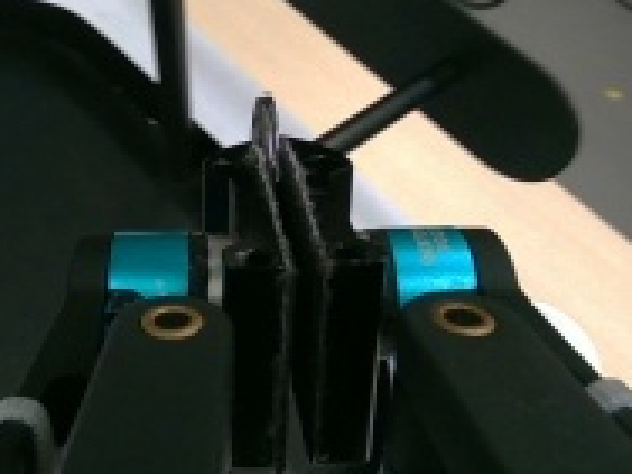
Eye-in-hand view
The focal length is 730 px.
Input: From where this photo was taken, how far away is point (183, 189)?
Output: 32.1cm
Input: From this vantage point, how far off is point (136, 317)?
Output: 7.1cm
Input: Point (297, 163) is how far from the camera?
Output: 9.7cm
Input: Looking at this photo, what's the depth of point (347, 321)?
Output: 8.2cm
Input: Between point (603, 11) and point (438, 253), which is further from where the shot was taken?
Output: point (603, 11)
